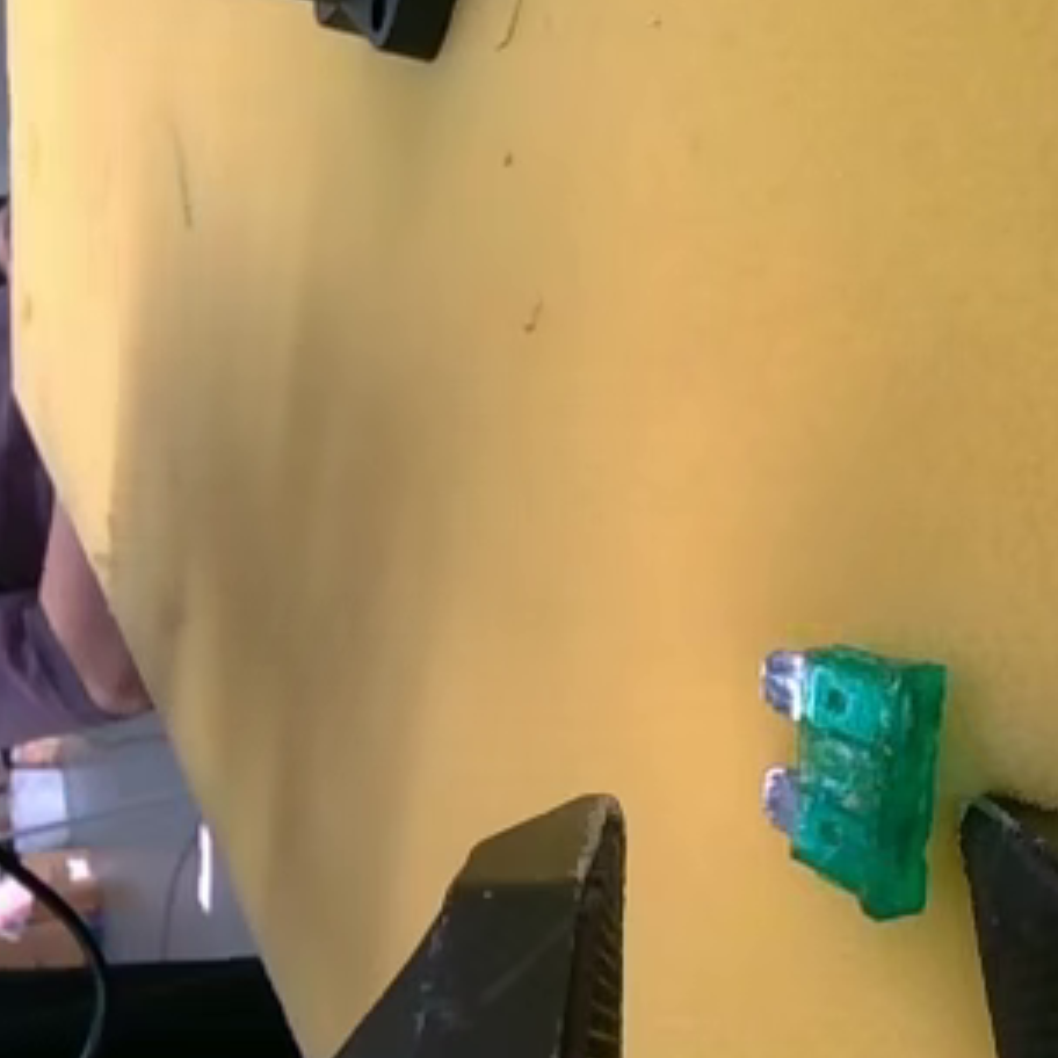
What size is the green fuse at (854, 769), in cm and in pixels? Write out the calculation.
Real span: about 1.8 cm
Edge pixels: (854, 652), (854, 896)
Apparent span = 896 - 652 = 244 px
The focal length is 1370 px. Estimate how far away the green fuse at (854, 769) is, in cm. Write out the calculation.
Depth = focal length * real span / apparent span = 1370 * 1.8 / 244 = 10.1 cm
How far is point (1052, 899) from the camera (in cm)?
8.0
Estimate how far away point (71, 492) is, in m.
0.437
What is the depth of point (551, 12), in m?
0.142
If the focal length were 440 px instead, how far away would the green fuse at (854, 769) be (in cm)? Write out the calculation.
Depth = focal length * real span / apparent span = 440 * 1.8 / 244 = 3.2 cm
